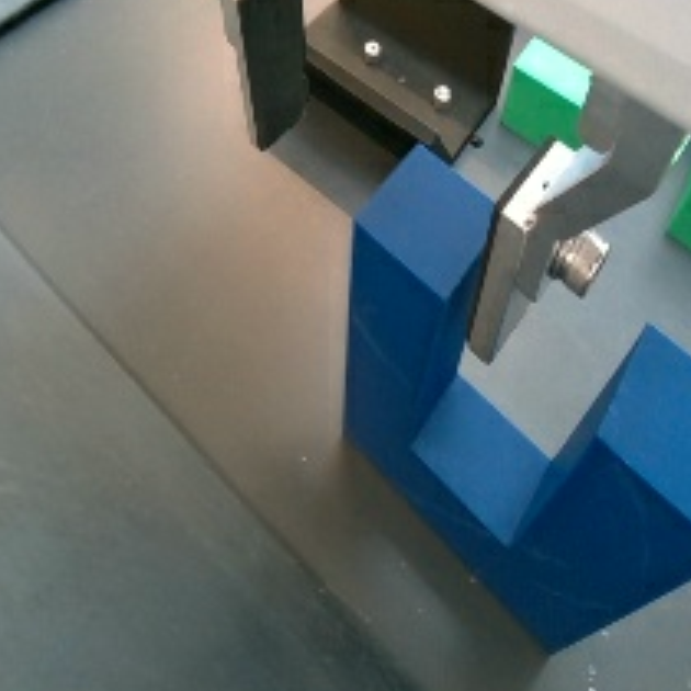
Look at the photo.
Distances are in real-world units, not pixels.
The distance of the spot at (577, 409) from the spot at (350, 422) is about 10.2 centimeters.
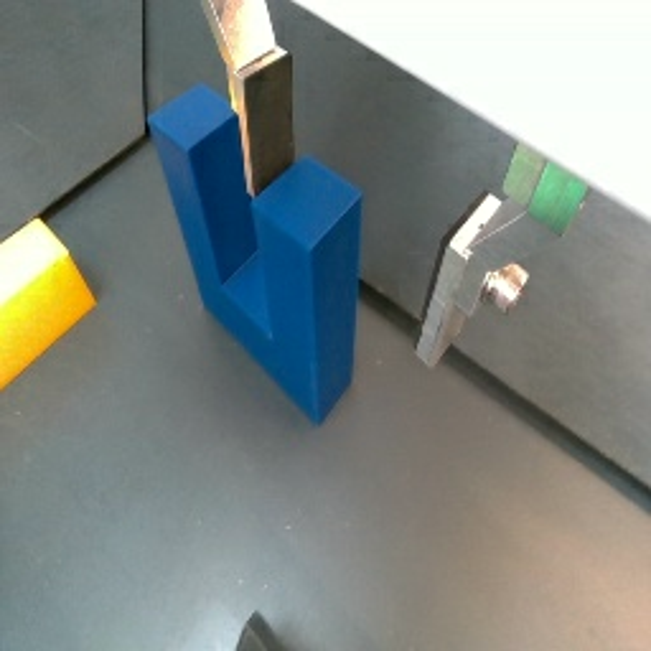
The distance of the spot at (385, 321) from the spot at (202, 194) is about 12.4 centimeters.
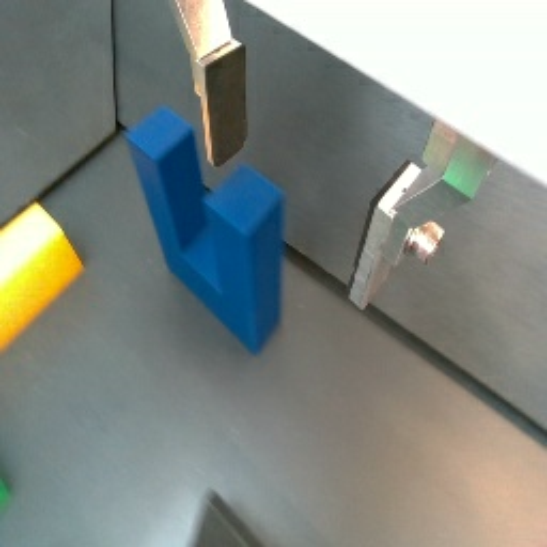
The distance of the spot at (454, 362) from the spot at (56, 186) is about 37.1 centimeters.
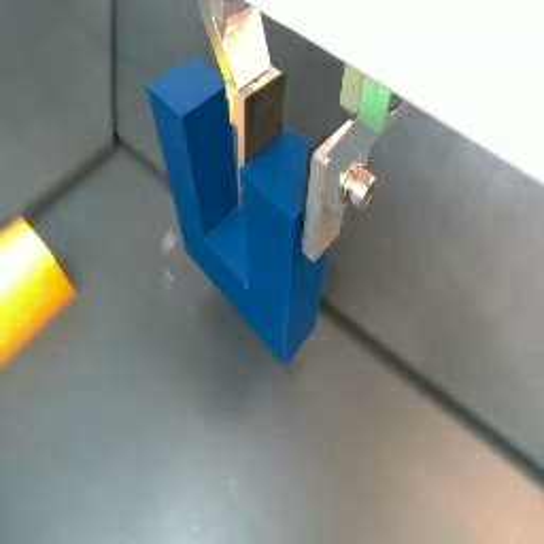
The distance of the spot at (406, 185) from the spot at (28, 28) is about 34.3 centimeters.
